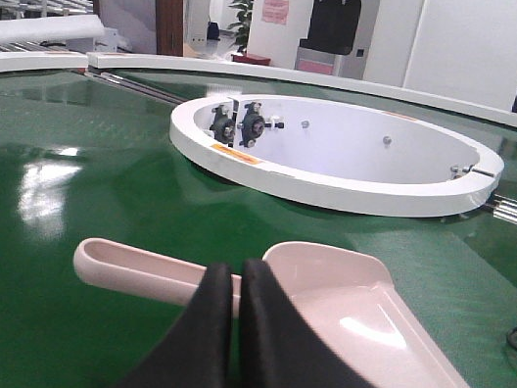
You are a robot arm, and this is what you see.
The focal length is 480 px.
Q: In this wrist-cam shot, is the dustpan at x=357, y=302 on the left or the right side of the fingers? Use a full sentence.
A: From the hand's current position, the dustpan at x=357, y=302 is to the right.
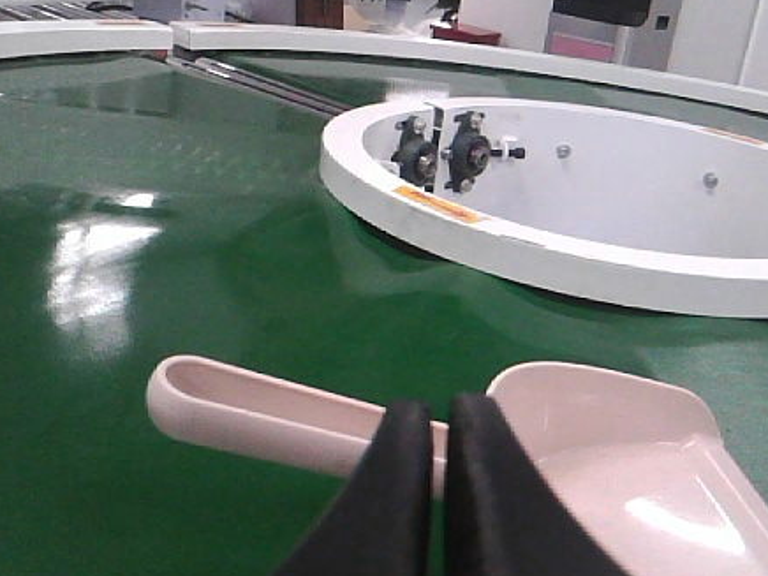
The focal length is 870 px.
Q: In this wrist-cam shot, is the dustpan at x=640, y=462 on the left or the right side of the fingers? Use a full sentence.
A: From the hand's current position, the dustpan at x=640, y=462 is to the right.
